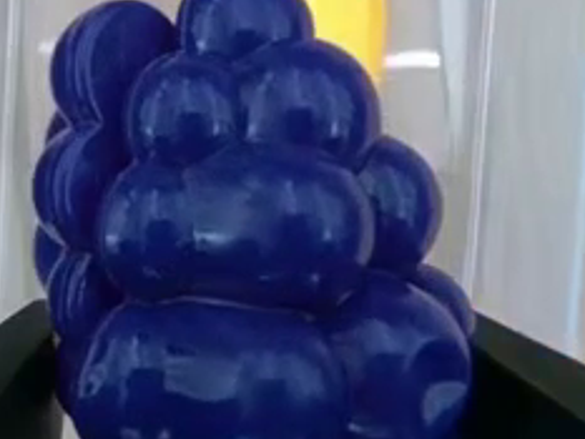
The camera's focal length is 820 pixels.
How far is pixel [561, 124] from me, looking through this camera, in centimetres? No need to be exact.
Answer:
20 cm
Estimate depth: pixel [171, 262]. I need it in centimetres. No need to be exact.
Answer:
7 cm
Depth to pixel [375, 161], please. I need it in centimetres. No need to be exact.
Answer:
8 cm
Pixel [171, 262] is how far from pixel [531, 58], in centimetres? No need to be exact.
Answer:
15 cm
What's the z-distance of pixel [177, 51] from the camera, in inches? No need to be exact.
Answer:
3 in
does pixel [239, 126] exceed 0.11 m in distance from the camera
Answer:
no
